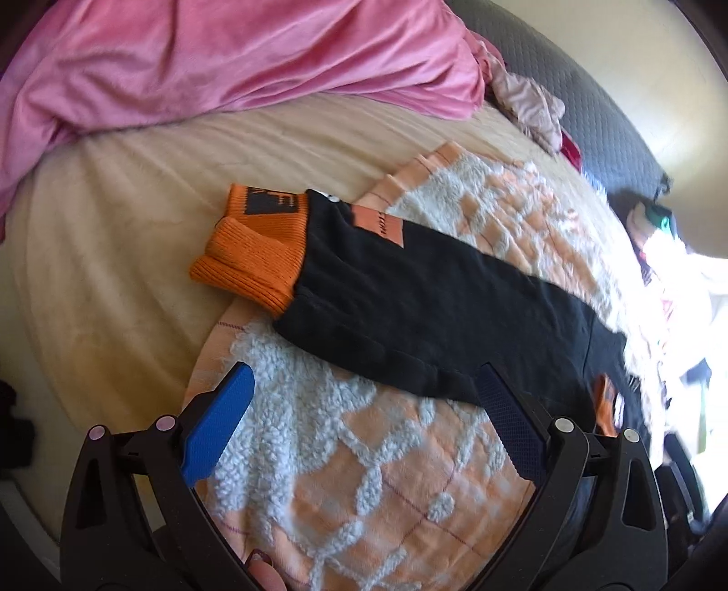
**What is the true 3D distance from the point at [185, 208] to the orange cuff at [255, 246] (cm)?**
6.8

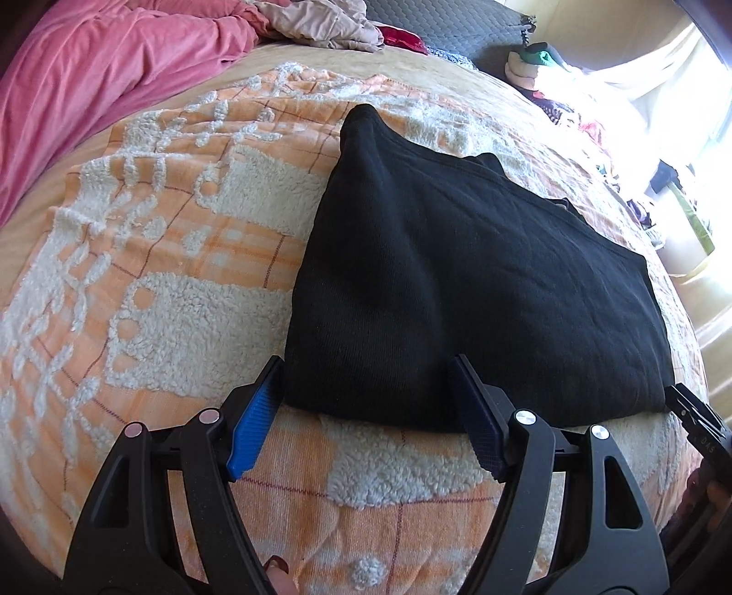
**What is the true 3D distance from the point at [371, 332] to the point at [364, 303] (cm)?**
1.3

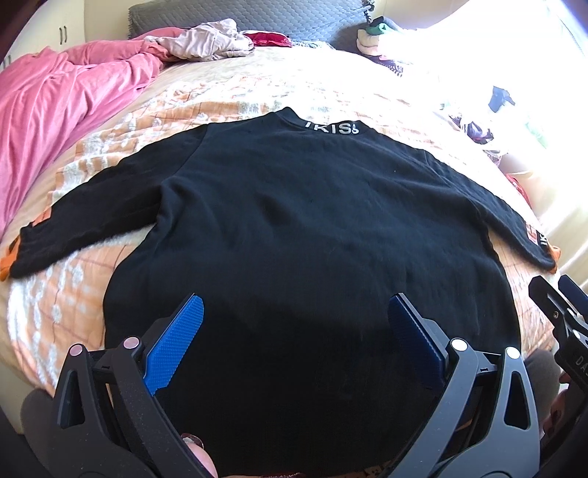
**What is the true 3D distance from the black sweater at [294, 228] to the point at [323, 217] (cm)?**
3.2

